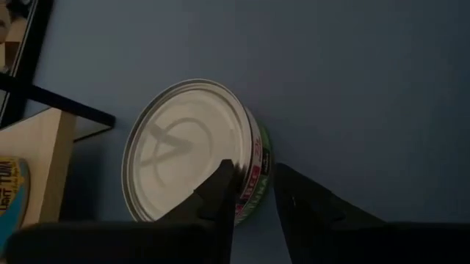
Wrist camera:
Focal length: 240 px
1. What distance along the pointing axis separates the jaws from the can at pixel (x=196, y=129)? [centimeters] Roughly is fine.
Approx. 2 cm
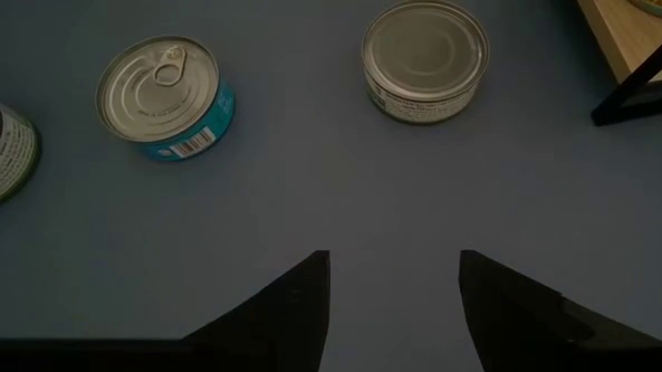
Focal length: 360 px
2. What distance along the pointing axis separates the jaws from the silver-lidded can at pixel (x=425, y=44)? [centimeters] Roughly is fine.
Approx. 17 cm
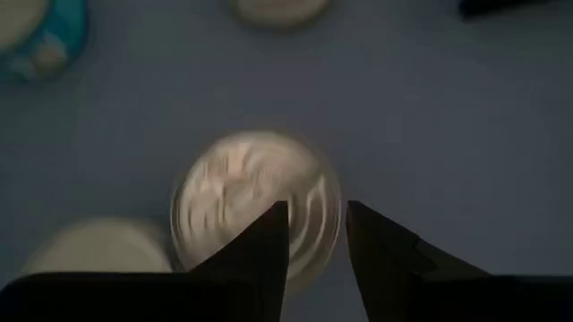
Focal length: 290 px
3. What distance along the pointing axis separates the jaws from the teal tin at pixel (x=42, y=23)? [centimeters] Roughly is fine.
Approx. 10 cm
